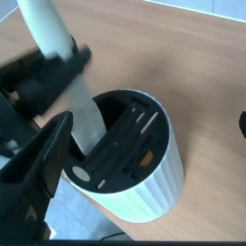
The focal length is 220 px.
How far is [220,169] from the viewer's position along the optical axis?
41.9 cm

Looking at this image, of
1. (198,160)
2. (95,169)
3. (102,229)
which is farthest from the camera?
(102,229)

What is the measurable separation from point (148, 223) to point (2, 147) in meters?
0.294

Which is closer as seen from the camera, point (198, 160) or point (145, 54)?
point (198, 160)

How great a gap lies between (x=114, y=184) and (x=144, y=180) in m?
0.036

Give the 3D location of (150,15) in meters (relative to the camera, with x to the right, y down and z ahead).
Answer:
(0.090, -0.354, 0.724)

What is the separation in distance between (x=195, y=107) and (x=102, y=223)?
3.237 ft

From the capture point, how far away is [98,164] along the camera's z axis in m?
0.277

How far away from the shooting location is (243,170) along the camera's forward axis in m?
0.406

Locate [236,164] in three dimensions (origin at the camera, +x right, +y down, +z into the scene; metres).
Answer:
(0.221, 0.080, 0.415)

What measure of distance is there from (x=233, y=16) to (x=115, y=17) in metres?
0.402

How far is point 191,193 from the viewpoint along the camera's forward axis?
16.24 inches

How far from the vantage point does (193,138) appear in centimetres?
46.9

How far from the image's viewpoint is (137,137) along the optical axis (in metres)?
0.280

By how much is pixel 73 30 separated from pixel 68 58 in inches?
26.35

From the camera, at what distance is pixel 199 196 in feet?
1.327

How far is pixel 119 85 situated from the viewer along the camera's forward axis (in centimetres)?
60.7

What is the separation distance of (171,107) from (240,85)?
0.563 feet

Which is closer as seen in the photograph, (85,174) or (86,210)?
(85,174)

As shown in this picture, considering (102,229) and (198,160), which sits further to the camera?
(102,229)

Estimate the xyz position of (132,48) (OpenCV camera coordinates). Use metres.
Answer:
(0.030, -0.227, 0.680)

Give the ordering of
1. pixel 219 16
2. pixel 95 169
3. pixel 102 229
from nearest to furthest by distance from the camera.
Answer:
pixel 95 169
pixel 219 16
pixel 102 229

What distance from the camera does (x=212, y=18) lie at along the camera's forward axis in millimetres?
610
